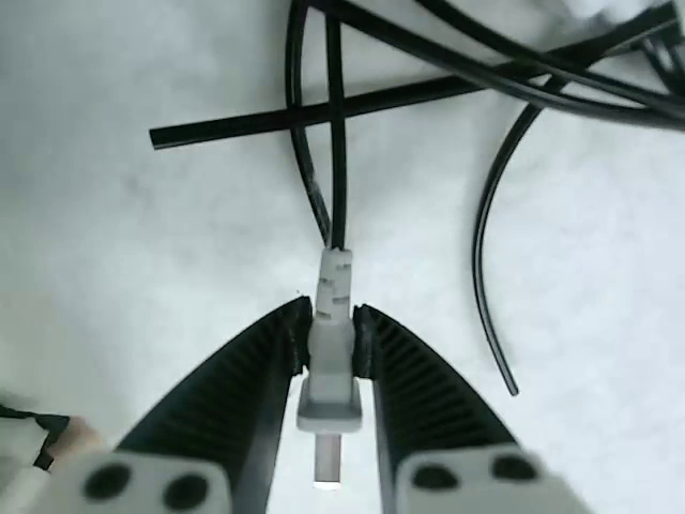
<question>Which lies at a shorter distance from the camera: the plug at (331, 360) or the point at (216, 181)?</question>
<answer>The plug at (331, 360)</answer>
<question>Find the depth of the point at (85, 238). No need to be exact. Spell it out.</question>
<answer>Fifteen centimetres</answer>
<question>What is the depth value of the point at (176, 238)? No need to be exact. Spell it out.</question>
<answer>Fifteen centimetres</answer>
